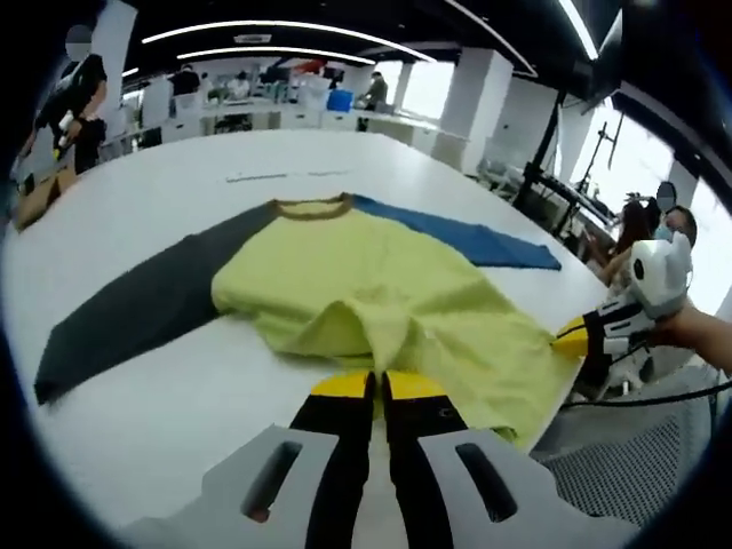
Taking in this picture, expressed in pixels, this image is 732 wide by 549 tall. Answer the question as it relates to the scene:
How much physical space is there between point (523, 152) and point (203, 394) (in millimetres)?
4685

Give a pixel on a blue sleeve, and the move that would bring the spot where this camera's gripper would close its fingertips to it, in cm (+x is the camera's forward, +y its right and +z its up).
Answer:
(458, 237), offset (25.6, 13.7, 10.6)

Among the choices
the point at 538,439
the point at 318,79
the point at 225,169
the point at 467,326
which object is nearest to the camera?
the point at 538,439

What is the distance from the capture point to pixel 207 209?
30.5 cm

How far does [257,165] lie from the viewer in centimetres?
47.2

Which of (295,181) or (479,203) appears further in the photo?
(479,203)

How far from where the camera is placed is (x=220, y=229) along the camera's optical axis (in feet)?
0.894

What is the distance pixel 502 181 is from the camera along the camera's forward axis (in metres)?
2.429

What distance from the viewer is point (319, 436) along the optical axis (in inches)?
2.45

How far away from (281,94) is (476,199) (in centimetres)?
567.1

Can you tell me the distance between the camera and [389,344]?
5.43 inches

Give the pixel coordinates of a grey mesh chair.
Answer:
(642,469)

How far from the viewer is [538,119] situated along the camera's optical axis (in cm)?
287.5

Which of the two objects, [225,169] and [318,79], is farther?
[318,79]

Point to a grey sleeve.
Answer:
[136, 310]

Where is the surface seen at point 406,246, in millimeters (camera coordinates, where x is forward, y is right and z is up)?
(324, 41, 33)

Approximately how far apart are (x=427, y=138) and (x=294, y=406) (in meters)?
3.161

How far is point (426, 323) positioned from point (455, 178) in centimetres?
59.7

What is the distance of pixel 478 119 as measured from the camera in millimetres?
2985

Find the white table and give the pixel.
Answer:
[172,400]

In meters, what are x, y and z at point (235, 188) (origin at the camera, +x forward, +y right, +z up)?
(0.373, -0.257, 0.152)
